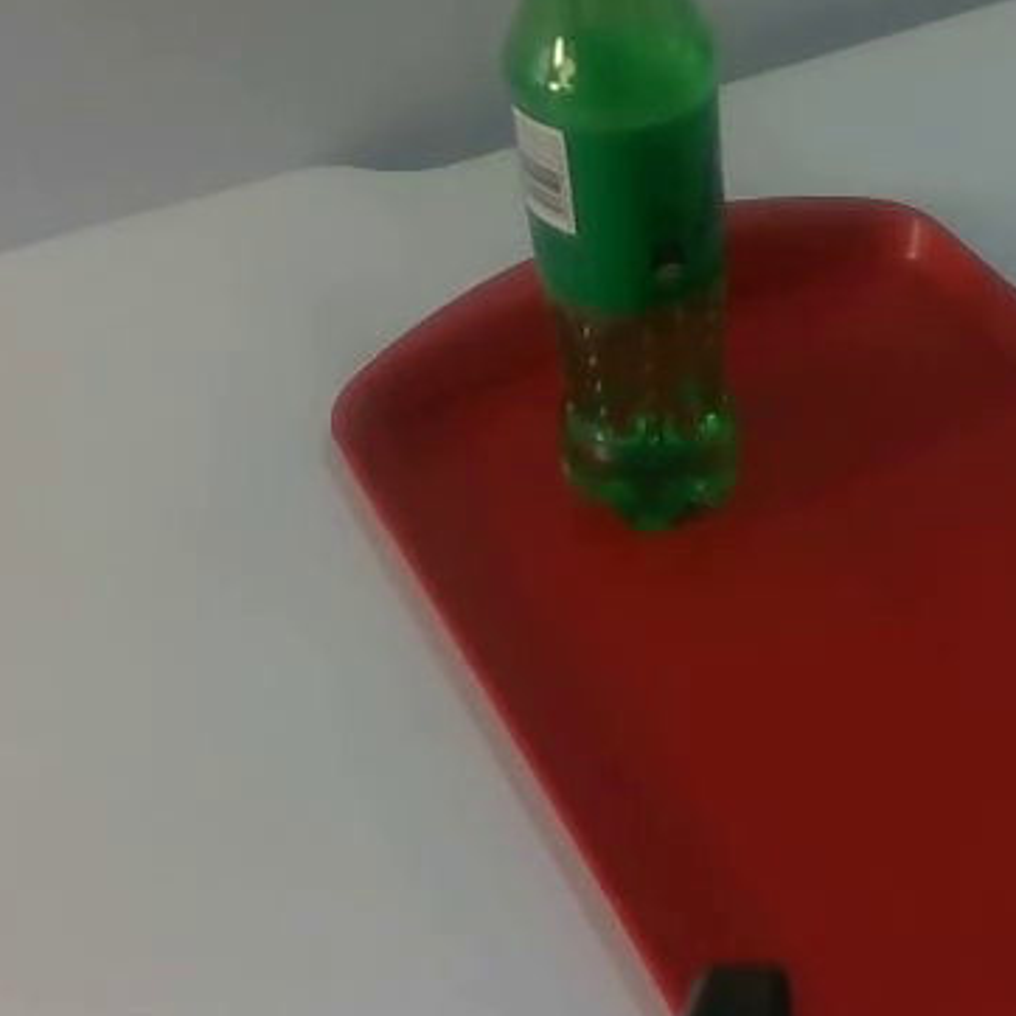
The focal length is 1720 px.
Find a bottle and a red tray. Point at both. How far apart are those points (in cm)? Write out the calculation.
Bottle: at (607, 49), depth ~ 46.4 cm
Red tray: at (989, 728), depth ~ 52.7 cm
Offset across the image ~ 21.8 cm
Depth offset = 52.7 - 46.4 = 6.3 cm
Straight-line distance = sqrt(offset across the image**2 + depth offset**2) = sqrt(21.8**2 + 6.3**2) = 22.7 cm
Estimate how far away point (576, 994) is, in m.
0.467
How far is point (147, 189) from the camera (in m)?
0.727
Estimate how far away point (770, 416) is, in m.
0.635
